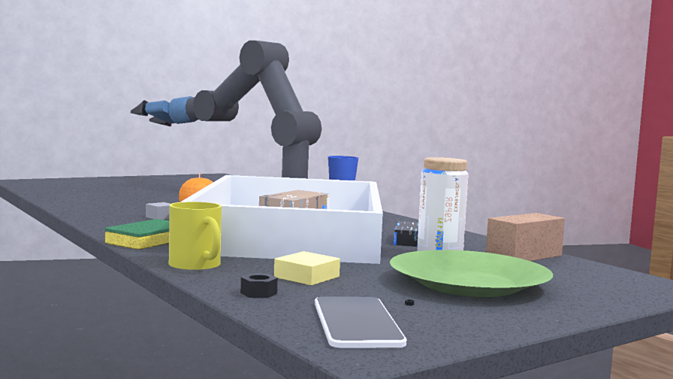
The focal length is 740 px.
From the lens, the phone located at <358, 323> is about 0.768 m away.
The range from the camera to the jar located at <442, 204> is 1.104 m.
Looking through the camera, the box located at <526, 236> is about 1.133 m away.
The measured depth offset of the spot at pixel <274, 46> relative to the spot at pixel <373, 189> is 0.256 m.
